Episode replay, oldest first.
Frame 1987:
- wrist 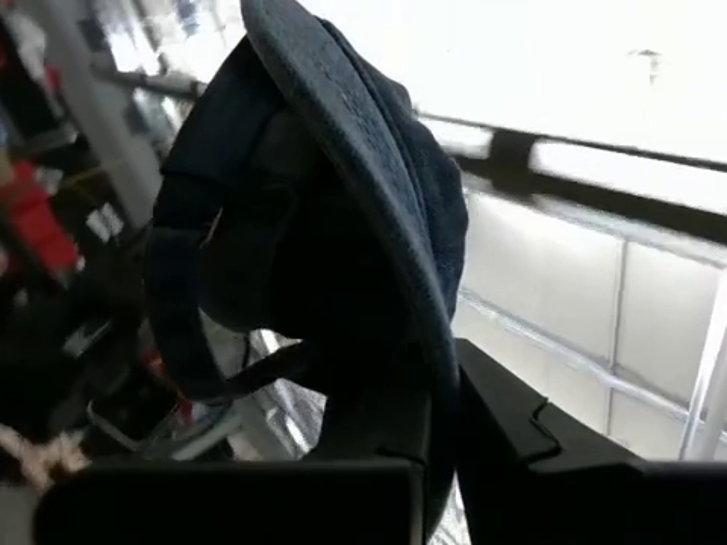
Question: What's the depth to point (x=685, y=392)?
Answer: Looks like 7.2 ft.

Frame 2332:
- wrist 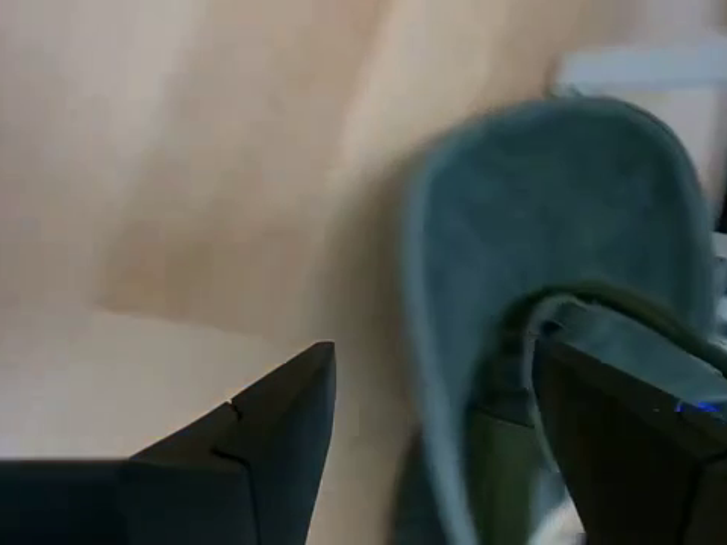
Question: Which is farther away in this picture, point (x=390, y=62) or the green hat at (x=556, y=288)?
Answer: The green hat at (x=556, y=288), by depth.

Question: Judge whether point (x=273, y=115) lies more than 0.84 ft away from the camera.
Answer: no

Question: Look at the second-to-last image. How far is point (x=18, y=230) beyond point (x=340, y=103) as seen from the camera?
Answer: Close to 6.2 ft.

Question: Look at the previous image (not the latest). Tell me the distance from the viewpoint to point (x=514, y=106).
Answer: Roughly 7.0 ft.

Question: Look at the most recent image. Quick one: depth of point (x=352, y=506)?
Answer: Close to 0.7 ft.

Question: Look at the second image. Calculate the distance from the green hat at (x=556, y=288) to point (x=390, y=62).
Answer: I'd say 0.4 ft.

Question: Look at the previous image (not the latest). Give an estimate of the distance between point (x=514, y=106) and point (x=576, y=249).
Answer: Estimated: 2.5 ft.

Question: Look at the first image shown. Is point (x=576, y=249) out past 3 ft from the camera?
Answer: yes

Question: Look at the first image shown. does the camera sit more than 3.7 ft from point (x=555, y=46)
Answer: yes

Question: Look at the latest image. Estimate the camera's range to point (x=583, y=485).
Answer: About 0.3 ft.

